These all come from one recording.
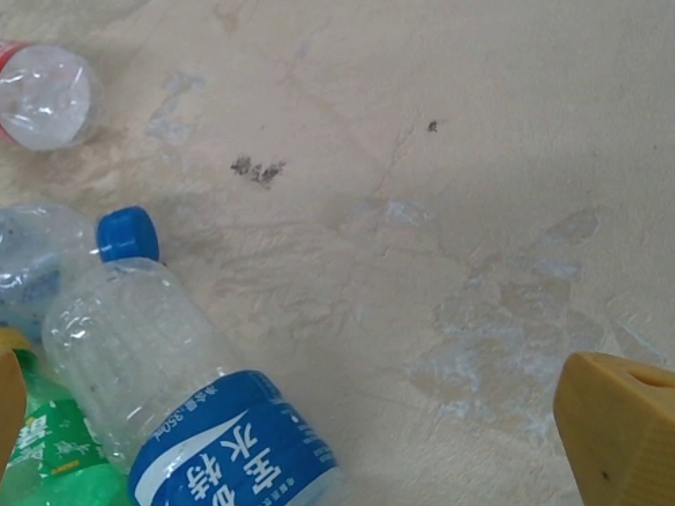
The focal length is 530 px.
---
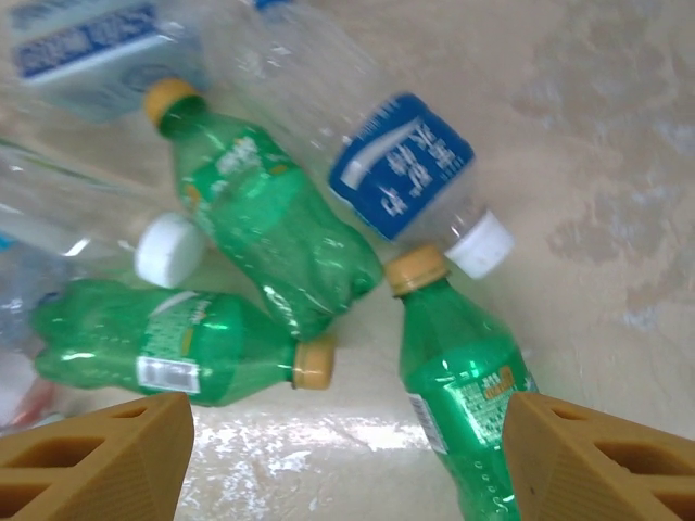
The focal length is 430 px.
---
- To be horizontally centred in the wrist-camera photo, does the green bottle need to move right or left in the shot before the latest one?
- Right.
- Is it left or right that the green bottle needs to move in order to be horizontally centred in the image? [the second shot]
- Right.
